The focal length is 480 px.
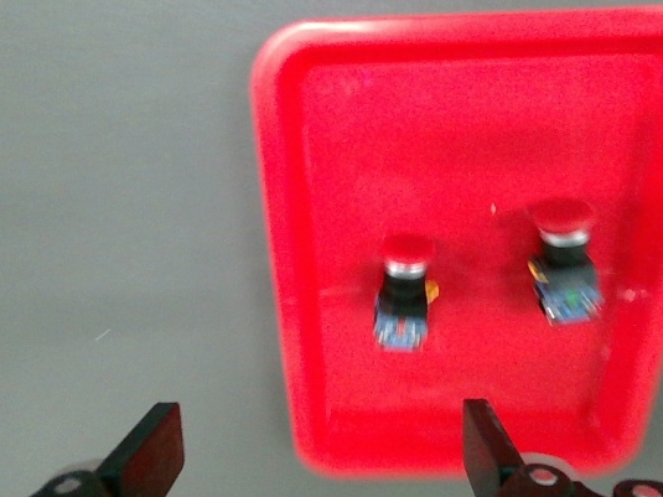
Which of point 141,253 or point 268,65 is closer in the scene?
point 268,65

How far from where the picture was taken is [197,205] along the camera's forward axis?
335 mm

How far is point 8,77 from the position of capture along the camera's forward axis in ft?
1.02

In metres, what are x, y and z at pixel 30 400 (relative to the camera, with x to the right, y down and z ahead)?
(-0.257, 0.130, 0.419)

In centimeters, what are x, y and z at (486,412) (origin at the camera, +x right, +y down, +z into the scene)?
(4.5, 4.7, 13.5)

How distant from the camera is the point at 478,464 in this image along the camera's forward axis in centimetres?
12.9

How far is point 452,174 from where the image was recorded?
0.31 m

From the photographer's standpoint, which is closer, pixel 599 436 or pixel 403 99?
pixel 403 99

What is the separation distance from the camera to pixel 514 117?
0.29 m

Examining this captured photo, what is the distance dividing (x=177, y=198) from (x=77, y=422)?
23.7 centimetres

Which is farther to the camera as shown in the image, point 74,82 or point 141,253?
point 141,253

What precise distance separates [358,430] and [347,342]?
0.09 meters

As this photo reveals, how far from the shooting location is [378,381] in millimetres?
382

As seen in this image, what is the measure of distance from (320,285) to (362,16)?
180 mm

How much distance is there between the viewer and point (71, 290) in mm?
371

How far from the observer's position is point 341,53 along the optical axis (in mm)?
279

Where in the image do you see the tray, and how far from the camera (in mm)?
(325,195), 323 mm

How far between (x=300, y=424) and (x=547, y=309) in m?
0.20
